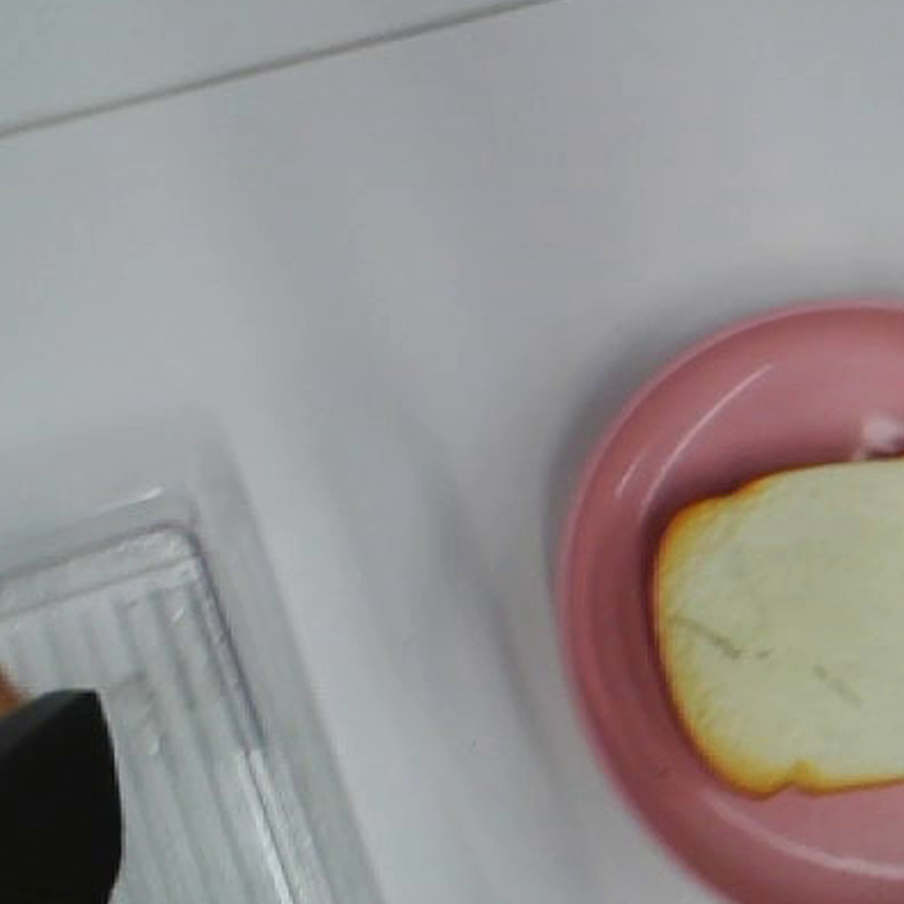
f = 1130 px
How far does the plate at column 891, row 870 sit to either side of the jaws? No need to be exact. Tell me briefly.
0.11 m right or so.
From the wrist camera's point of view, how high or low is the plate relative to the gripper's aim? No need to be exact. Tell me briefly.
Target offset 0.18 m down.
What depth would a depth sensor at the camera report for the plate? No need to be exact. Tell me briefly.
That's 0.36 m.
